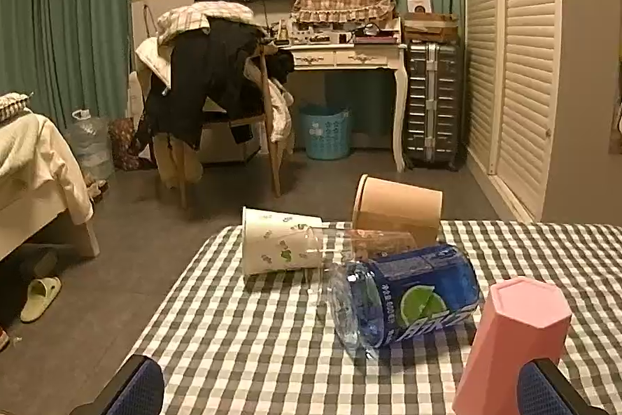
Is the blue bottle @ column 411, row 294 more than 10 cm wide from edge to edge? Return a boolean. false
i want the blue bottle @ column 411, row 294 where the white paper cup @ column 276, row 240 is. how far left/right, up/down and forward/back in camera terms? 11.6 cm to the left, 4.0 cm up, 10.1 cm forward
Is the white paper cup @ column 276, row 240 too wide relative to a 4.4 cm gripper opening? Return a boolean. true
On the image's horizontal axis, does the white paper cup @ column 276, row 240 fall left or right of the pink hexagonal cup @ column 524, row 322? left
